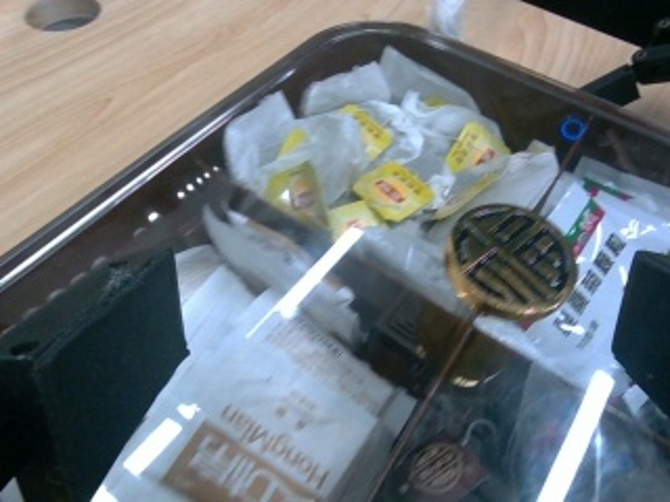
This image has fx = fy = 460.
How far from the camera would you say the surface at column 380, row 176 is in millimetres? No need to be exact. Answer: About 201 millimeters.
How far from the camera would you say the gold knob seen at column 511, row 260 is in millimetres? No need to be exact. Answer: About 110 millimeters.
How far from the camera would you say the brown-printed sachet seen at column 258, row 440 is in millimetres? No need to be exact. Answer: About 138 millimeters.
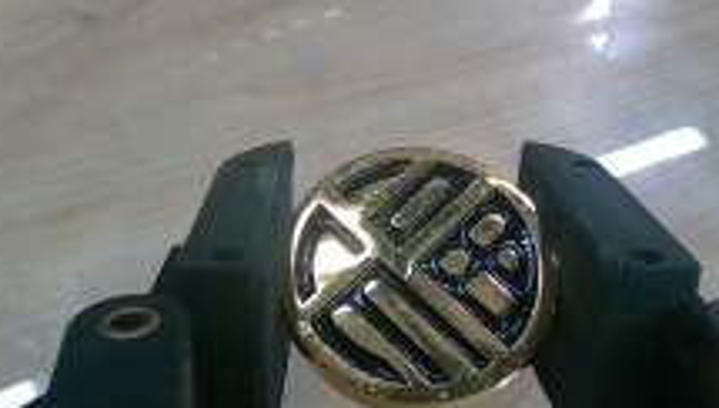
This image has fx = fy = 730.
How far from the camera would you say the round gold knob seen at column 413, row 282 is in millimetres? No need to be exact. Answer: About 93 millimeters.
How far from the camera would you say the surface at column 38, row 255 is in millimetres? No need to be exact. Answer: About 182 millimeters.
How far from the camera would you say the surface at column 687, row 125 is in millimetres? No need to be exact. Answer: About 202 millimeters.
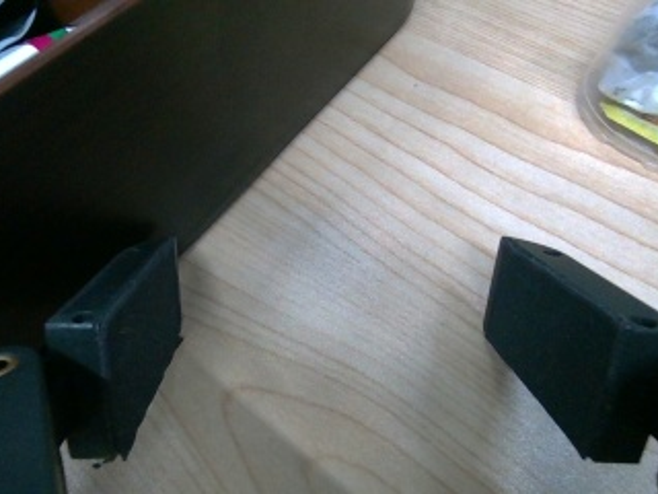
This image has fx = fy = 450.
How far from the camera would you say the tray wall seen at column 112, row 124 is in millimetres? No need to be exact. Answer: About 67 millimeters.
How far from the camera would you say the surface at column 570, row 385 is in millimetres? No need to be exact. Answer: About 71 millimeters.
How far from the camera would you say the surface at column 619, row 130 is in millimetres? No need to be exact. Answer: About 136 millimeters.
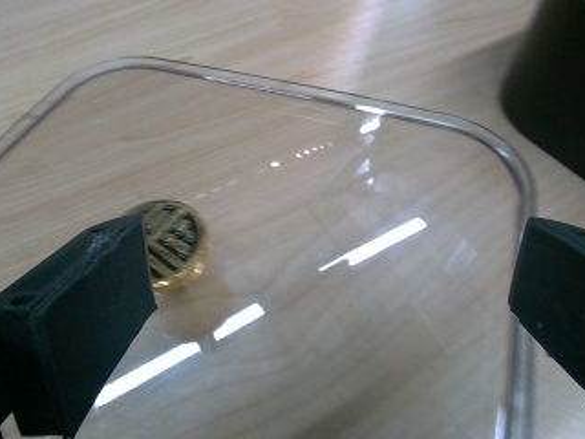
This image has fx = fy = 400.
How far from the camera would you say the surface at column 225, row 315 is in millimetres? No need to be exact. Answer: About 147 millimeters.
How far from the camera would you say the surface at column 392, row 293 is in millimetres? No need to be exact. Answer: About 149 millimeters.
How far from the camera would you say the surface at column 428, row 412 is in millimetres? No need to be exact. Answer: About 126 millimeters.
